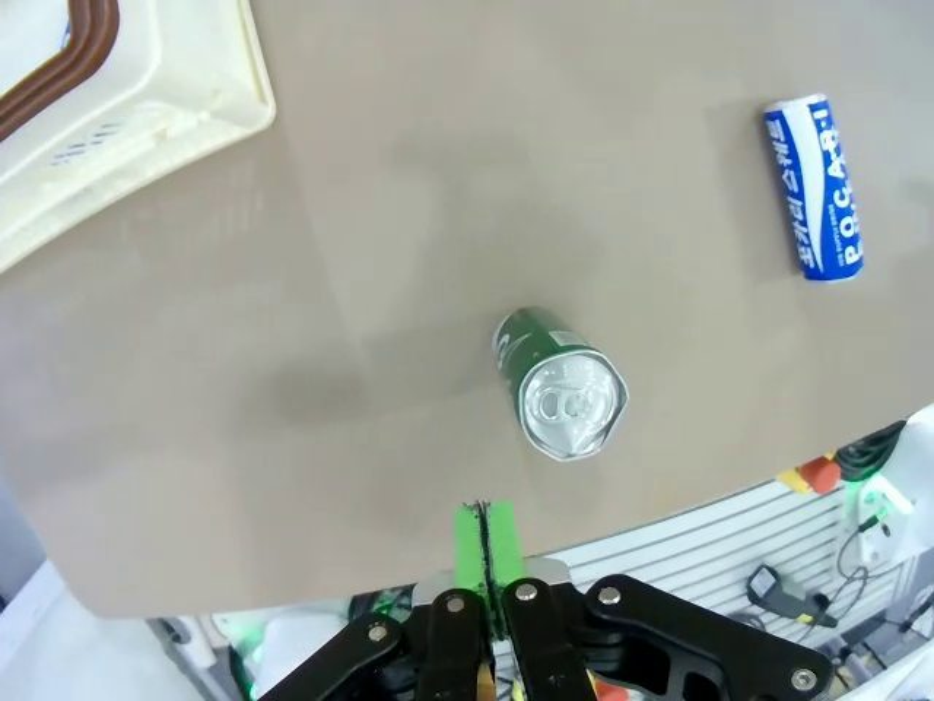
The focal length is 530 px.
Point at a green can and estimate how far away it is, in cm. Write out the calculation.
Position in the image: (561, 387)
Opposite edges: (519, 426), (585, 342)
Size in pixels = √((585 - 519)² + (426 - 342)²) = 107 px
Real size ≈ 4.8 cm
Depth = focal length × real size / size in pixels = 530 × 4.8 / 107 = 23.8 cm
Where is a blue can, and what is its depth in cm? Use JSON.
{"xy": [817, 184], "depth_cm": 30.2}
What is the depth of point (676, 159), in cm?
33.3
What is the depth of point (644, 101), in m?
0.32
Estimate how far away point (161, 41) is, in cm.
12.5
